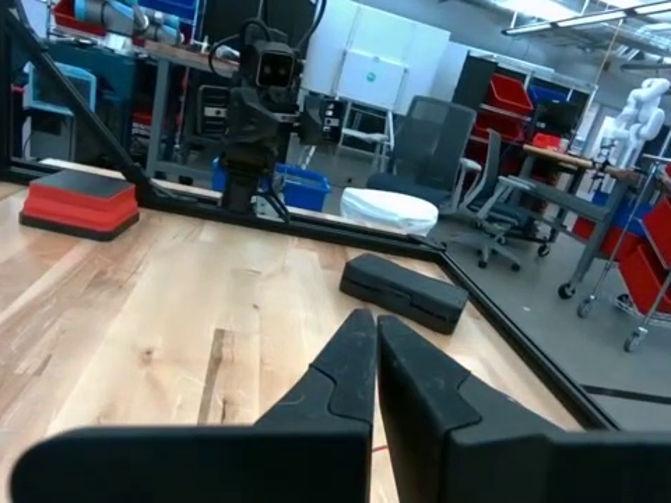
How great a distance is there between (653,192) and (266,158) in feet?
10.194

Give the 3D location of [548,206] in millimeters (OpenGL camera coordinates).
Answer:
(1875, 400, -3979)

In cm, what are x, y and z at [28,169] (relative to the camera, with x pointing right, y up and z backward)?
(-46.9, 12.5, -68.4)

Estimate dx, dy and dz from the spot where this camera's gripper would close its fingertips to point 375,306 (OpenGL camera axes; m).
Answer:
(0.041, -0.051, -0.468)

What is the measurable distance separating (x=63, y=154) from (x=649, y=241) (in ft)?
11.343

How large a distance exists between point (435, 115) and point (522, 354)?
2.806 metres

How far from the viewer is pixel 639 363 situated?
2.554 metres

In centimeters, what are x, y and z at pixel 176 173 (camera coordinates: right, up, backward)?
(-98.1, 47.9, -278.9)

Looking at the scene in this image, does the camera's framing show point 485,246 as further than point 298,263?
Yes

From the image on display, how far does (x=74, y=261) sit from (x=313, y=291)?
0.904ft

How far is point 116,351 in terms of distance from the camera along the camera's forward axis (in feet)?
1.220

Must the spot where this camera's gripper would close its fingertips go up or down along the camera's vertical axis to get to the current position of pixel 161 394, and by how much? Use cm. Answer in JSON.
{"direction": "down", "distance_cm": 8.9}

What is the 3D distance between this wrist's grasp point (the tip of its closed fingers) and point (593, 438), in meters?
0.074

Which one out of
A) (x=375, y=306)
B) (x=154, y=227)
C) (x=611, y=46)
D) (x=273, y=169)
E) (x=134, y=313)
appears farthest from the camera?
(x=611, y=46)

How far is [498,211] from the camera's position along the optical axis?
3628 mm

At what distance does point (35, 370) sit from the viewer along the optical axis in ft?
1.074

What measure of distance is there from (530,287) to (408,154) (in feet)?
4.411

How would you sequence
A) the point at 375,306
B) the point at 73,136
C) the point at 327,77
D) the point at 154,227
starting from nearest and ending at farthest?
the point at 375,306
the point at 154,227
the point at 73,136
the point at 327,77

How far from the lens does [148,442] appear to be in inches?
1.35

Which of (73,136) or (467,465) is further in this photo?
(73,136)

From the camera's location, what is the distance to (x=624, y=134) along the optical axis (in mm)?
3058

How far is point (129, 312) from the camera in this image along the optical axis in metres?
0.429

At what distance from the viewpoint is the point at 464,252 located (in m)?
3.710

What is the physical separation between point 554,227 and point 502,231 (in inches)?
18.38

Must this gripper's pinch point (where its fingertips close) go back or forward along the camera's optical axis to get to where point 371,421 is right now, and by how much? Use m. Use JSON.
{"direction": "back", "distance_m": 0.048}

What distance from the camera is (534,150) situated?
148.75 inches

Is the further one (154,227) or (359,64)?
(359,64)
